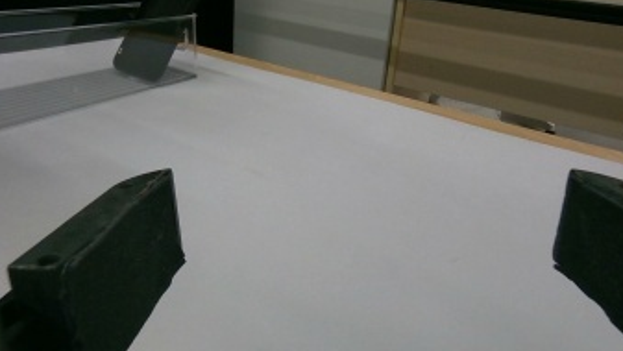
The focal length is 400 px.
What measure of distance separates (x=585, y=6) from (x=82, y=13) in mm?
986

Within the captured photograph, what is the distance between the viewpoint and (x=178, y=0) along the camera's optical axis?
466 mm

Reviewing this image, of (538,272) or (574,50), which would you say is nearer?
(538,272)

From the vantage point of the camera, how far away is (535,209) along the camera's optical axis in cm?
27.5

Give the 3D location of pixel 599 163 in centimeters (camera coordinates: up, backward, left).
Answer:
(1.1, -34.5, -25.8)

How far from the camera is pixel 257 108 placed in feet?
1.361

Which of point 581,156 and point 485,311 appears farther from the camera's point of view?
point 581,156

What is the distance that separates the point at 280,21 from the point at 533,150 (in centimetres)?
149.3

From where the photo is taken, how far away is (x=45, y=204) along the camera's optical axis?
0.835 feet

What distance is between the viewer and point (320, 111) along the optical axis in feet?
1.373

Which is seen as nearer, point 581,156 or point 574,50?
point 581,156

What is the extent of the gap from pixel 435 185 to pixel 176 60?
344mm

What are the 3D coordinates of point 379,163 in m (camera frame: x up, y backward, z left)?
(0.010, -0.324, -0.056)

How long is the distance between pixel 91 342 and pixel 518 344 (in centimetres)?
17.7

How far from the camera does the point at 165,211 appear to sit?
3.54 inches

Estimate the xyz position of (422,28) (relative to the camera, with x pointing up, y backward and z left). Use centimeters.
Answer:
(52.6, -139.6, -39.7)

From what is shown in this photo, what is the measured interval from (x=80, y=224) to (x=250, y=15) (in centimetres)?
183.5

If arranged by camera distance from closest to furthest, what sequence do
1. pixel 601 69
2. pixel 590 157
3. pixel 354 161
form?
1. pixel 354 161
2. pixel 590 157
3. pixel 601 69

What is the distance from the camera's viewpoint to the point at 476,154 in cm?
34.7

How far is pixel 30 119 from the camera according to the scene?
358 millimetres

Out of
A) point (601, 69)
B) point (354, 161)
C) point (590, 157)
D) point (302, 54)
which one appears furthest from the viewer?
point (302, 54)

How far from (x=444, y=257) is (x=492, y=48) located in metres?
1.278

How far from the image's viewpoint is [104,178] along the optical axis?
283 millimetres
